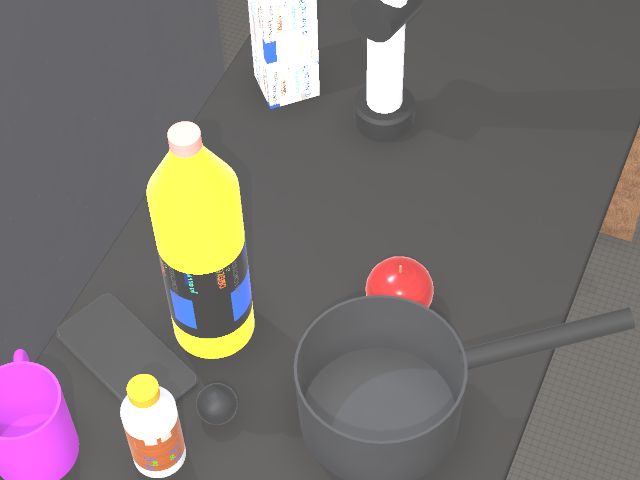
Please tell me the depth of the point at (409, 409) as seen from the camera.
4.4ft
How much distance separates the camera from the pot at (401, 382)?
4.4ft
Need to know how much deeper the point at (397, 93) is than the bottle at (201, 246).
1.0ft
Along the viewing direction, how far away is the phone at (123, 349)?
4.5ft
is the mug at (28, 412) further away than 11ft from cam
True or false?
false
